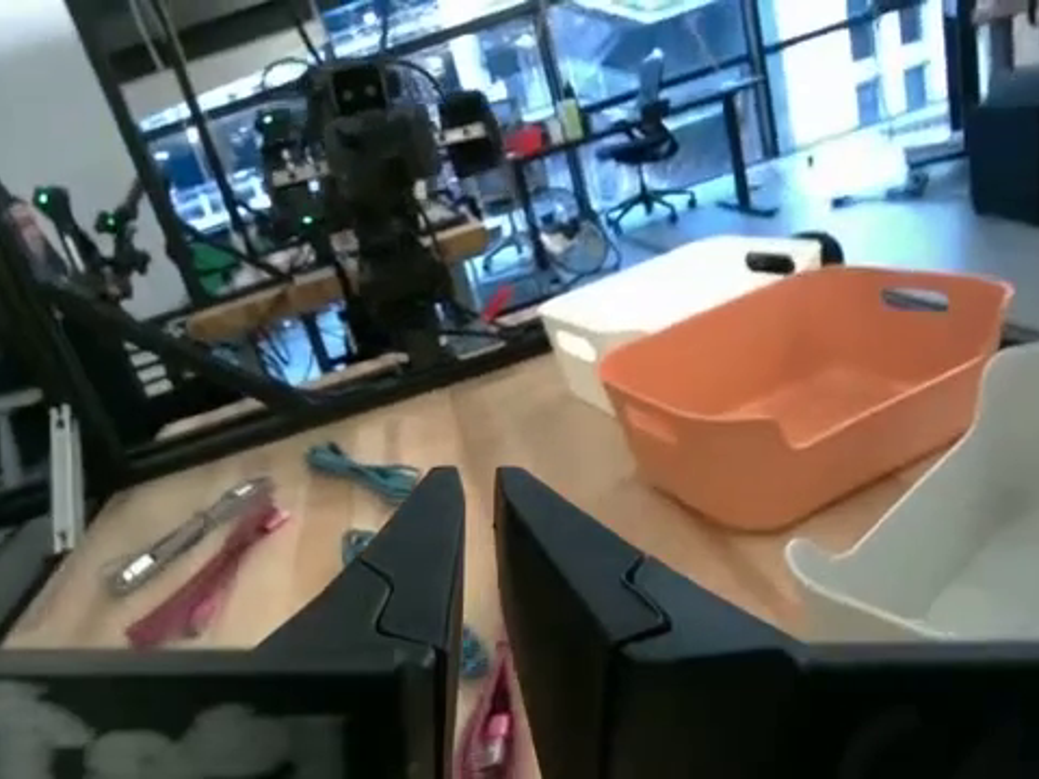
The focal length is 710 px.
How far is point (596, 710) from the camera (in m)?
0.065
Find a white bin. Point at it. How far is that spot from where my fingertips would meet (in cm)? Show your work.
Where the fingertips would meet: pixel (494, 506), depth ~ 10.9 cm
White bin: pixel (691, 278), depth ~ 64.7 cm
Ahead = object depth - fingertip depth = 64.7 - 10.9 = 53.8 cm
Right of the fingertips ~ 23.4 cm
Down from the fingertips ~ -11.8 cm
Distance = sqrt(ahead**2 + right**2 + down**2) = sqrt(53.8**2 + 23.4**2 + (-11.8)**2) = 59.8 cm
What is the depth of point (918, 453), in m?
0.379
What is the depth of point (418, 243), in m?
0.698
